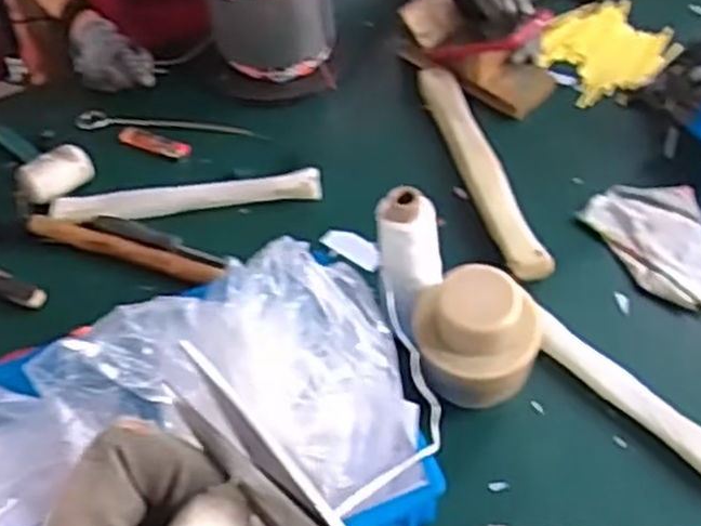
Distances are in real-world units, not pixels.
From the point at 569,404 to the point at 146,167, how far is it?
587 mm

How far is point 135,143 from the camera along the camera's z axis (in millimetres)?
1074

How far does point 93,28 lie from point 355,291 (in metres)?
0.681

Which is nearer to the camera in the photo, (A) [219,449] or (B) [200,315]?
(A) [219,449]

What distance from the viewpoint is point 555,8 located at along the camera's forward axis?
3.891 feet

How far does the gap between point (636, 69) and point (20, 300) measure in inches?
31.34

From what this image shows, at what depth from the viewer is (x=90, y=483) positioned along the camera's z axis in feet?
0.769

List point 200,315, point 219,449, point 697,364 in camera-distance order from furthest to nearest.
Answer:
1. point 697,364
2. point 200,315
3. point 219,449

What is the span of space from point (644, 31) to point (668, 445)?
2.064 ft

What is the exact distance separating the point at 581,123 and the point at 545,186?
0.409 ft

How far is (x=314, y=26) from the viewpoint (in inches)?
42.40

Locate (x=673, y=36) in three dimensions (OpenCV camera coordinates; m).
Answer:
(0.443, -0.311, 1.141)

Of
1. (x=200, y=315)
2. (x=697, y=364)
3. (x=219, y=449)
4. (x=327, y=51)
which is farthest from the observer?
(x=327, y=51)

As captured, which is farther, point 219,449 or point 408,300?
point 408,300

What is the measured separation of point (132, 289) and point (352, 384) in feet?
1.159

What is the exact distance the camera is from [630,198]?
37.34 inches

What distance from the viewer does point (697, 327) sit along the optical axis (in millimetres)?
847

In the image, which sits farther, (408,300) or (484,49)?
(484,49)

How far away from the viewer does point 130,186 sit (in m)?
1.061

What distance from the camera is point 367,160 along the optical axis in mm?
1055

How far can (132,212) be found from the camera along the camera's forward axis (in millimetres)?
995

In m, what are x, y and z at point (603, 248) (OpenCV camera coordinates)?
(0.276, -0.016, 0.917)

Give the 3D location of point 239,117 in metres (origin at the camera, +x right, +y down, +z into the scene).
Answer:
(-0.147, -0.193, 1.130)
